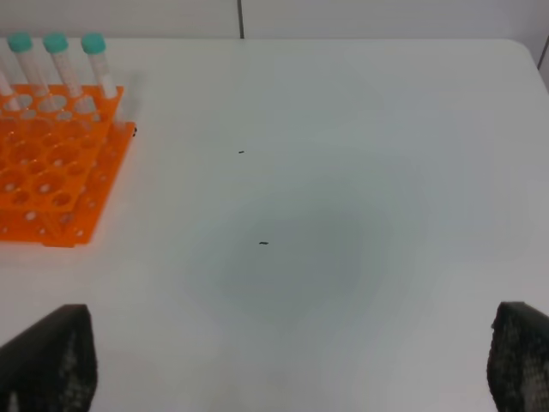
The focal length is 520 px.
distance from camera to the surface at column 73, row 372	11 cm
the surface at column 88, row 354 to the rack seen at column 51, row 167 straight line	39 cm
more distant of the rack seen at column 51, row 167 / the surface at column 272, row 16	the surface at column 272, row 16
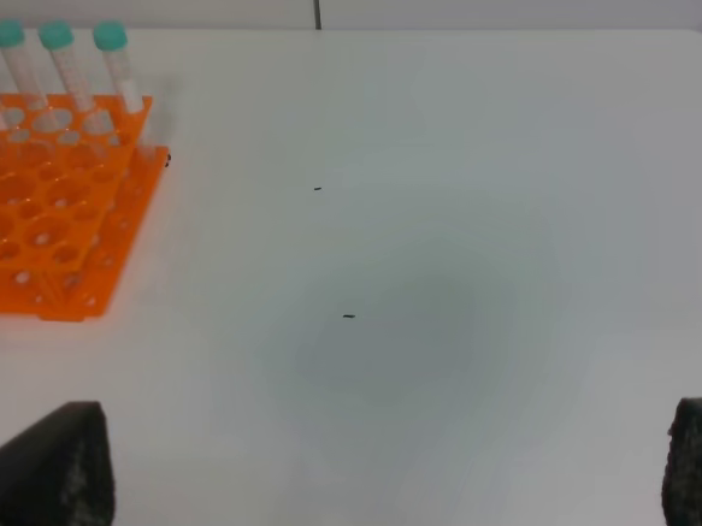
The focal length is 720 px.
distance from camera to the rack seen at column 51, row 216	46 cm
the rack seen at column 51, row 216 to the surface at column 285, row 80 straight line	26 cm
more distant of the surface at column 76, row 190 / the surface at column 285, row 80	the surface at column 285, row 80
